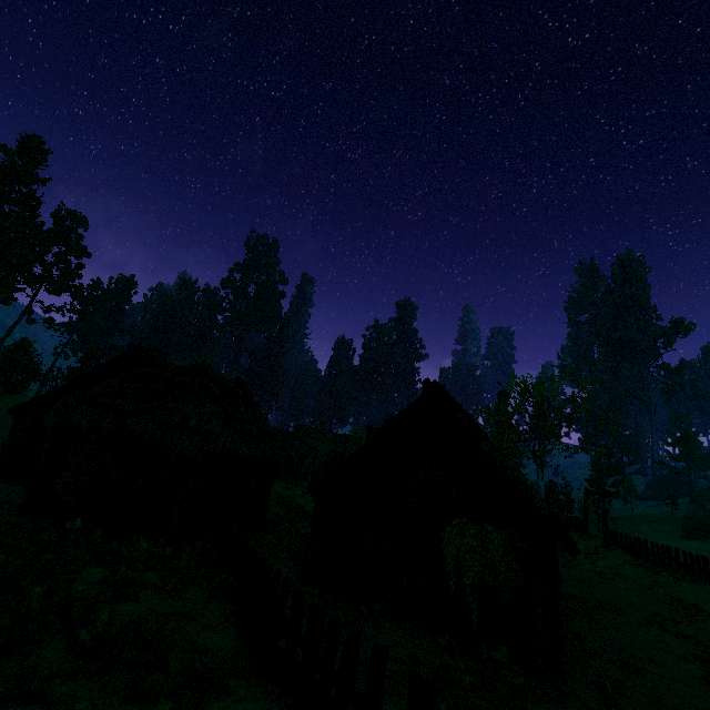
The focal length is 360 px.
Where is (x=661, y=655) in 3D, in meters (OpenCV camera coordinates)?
(10.61, 10.38, 12.28)

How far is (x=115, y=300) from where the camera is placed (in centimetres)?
7506

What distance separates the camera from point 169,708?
4.21 meters

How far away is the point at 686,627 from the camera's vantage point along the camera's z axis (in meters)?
15.1

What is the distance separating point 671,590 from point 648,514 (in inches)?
2007

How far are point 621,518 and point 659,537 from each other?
62.0 feet

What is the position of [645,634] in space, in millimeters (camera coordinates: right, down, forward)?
(11556, 11114, 14141)

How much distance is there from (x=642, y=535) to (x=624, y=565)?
84.7 ft

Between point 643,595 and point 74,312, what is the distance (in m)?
84.6

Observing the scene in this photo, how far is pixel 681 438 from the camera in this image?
67.1 meters

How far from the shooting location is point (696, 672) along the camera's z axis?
1131 cm

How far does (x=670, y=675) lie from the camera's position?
35.6 feet

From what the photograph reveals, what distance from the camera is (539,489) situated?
37125 mm

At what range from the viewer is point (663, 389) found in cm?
7975

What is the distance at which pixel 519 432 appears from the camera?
38125 millimetres

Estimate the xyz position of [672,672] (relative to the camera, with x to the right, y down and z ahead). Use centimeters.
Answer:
(986, 986, 1102)
